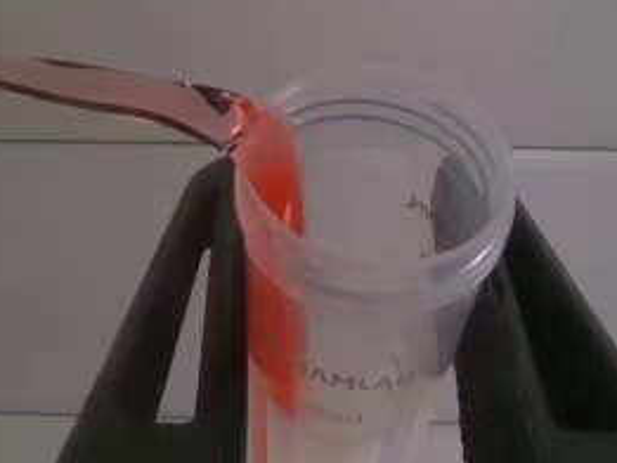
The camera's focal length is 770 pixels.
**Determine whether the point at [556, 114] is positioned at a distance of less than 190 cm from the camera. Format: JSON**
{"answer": true}

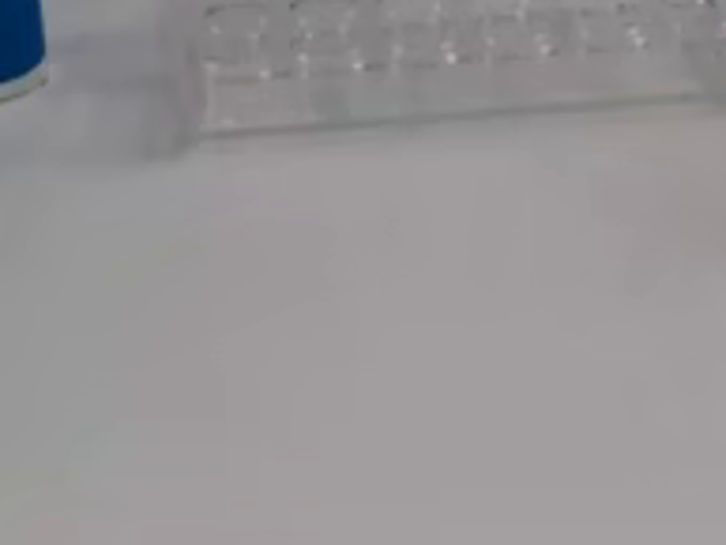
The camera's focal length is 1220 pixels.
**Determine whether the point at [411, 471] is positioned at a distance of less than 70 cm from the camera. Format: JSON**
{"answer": true}

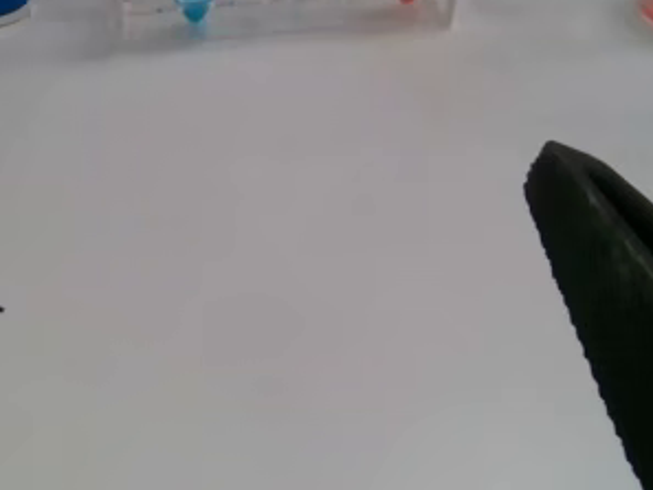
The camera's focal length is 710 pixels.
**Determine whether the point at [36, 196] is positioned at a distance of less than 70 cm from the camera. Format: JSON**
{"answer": true}

